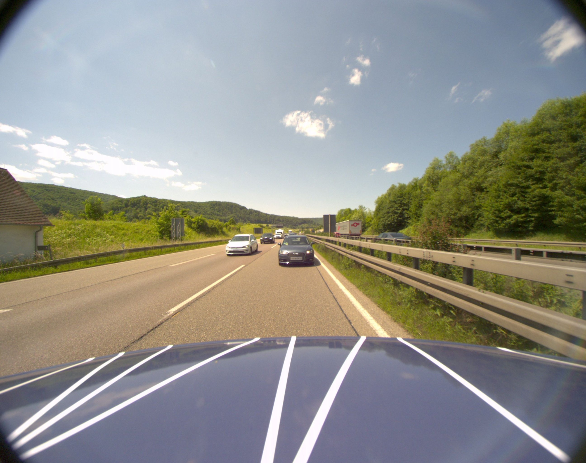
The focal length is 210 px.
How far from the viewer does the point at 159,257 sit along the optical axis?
1648 cm

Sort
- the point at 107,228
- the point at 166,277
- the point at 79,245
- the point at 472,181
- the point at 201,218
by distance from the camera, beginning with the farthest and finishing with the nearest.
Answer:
the point at 201,218 → the point at 472,181 → the point at 107,228 → the point at 79,245 → the point at 166,277

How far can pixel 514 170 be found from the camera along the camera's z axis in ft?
72.7

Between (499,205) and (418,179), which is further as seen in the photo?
(418,179)

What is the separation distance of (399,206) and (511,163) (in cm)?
2552

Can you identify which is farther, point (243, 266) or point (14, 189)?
point (14, 189)

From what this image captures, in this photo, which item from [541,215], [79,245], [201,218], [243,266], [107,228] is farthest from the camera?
[201,218]

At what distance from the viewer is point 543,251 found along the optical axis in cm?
1571

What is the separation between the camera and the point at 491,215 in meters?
24.2

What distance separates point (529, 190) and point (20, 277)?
3731cm

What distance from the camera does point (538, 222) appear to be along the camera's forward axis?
20955 mm

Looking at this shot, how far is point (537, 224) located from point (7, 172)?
47039mm

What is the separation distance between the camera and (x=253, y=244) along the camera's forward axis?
1610 cm

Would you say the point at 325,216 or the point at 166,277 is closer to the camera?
the point at 166,277

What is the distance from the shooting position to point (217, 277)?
26.3 feet

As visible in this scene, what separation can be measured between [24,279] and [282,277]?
430 inches

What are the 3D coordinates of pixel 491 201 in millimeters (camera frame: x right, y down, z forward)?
(23258, -3759, 24266)

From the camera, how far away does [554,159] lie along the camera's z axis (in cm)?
1838

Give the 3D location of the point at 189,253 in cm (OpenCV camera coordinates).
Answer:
(-946, 180, 1860)

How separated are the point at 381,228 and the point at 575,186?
119 ft

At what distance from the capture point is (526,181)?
20.9m

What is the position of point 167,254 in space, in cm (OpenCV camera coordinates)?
(-1122, 181, 1823)

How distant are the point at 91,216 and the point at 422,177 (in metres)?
62.6
